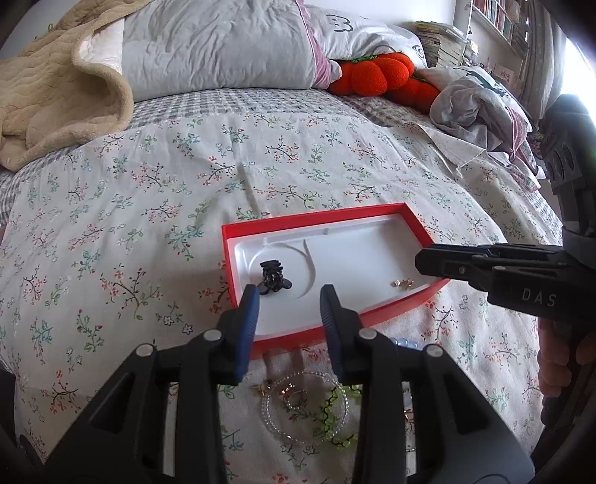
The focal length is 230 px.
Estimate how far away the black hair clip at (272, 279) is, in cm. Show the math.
Real span ≈ 2.3 cm
Endpoints: (268, 260), (276, 292)
Apparent span = √((276 − 268)² + (292 − 260)²) = 33 px
Distance = focal length × real span ÷ apparent span = 230 × 2.3 ÷ 33 = 16.0 cm
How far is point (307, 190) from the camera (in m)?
0.29
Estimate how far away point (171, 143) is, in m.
0.32
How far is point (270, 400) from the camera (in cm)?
14.0
